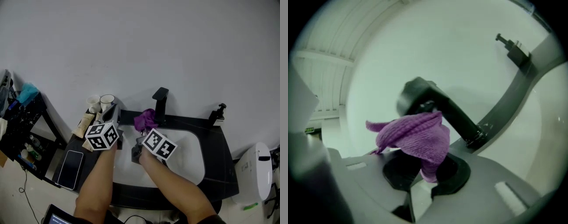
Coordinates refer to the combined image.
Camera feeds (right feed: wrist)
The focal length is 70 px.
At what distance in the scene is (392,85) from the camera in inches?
11.59

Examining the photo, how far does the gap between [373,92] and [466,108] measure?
1.771 ft

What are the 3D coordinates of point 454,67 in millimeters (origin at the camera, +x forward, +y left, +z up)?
(192, -90, 149)

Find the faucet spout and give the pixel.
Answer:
(434, 106)

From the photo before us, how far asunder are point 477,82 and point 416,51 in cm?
28.5

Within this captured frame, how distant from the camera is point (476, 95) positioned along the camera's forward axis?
7.06 inches

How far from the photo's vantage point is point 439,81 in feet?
0.707

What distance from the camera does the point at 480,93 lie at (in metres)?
0.174

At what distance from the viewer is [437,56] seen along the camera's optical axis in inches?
8.19

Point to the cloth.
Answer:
(418, 139)

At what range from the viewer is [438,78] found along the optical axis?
21.6 centimetres

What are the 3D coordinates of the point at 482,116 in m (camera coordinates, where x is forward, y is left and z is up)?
(0.177, -0.173, -0.015)

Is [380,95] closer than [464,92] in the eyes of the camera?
No

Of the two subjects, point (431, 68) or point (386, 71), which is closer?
point (431, 68)

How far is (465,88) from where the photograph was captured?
0.620 feet

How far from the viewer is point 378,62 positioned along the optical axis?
34.1 cm

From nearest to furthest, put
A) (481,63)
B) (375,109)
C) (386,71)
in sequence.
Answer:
(481,63)
(386,71)
(375,109)

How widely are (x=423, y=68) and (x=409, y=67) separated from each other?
0.230 ft

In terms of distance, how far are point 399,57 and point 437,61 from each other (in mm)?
215
